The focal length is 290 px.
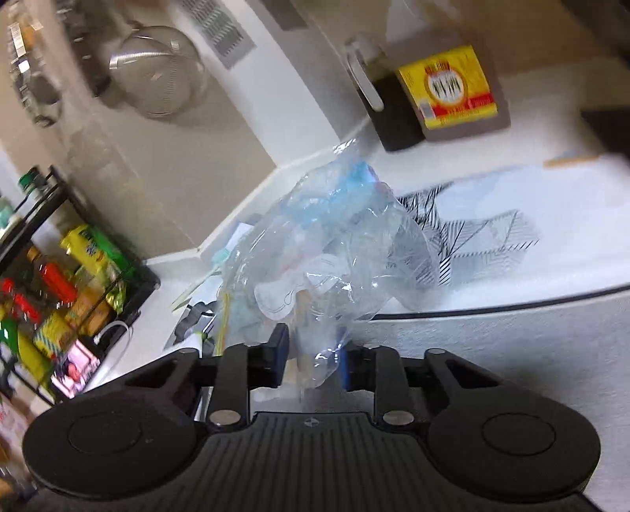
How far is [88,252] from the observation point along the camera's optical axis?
0.51m

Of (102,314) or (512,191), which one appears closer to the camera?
(512,191)

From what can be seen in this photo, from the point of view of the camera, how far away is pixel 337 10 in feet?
1.24

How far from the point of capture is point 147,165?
363 millimetres

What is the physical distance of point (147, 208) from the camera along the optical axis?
0.41 metres

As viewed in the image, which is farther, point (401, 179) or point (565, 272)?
point (401, 179)

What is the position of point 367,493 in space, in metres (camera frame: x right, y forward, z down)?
(0.009, 0.036, 0.037)

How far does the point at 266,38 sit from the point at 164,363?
1.507ft

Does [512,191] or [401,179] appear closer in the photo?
[512,191]

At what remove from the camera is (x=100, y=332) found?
51.2 cm

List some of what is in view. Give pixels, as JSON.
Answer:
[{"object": "crumpled clear plastic bag", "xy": [331, 252]}]

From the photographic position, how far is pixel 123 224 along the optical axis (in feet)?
1.75

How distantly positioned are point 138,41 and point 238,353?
46.8 centimetres

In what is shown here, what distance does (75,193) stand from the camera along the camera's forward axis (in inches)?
22.26

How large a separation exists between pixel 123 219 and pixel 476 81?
661mm

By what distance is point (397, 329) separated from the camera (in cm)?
18.1

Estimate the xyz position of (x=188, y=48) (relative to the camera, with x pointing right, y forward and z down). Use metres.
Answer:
(-0.193, 0.334, -0.331)

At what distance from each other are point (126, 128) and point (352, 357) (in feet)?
1.43
